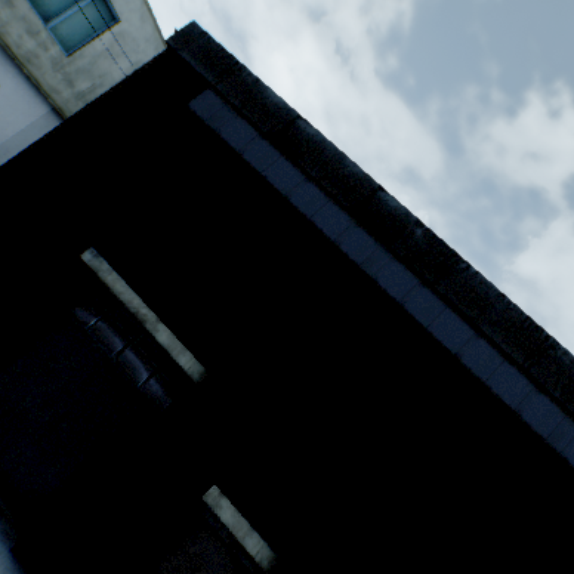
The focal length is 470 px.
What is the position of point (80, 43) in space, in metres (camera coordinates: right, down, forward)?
(-7.17, -8.79, 18.88)

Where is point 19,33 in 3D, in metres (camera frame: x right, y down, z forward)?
(-8.36, -8.18, 17.17)

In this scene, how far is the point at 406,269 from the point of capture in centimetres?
562

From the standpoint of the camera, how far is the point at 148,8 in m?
19.4

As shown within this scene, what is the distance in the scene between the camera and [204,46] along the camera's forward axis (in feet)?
28.8

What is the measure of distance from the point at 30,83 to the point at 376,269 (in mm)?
17873

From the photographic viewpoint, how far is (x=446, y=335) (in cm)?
530

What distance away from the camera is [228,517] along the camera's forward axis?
20.5 ft

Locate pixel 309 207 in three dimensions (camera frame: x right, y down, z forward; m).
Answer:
(0.37, -0.99, 6.04)

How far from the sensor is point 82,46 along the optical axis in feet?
62.0

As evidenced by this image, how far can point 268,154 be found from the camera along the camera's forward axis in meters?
6.36

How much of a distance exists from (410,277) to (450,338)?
87 cm

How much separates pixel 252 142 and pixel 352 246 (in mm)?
1975

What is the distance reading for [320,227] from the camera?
5.94 meters

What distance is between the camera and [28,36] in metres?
17.4
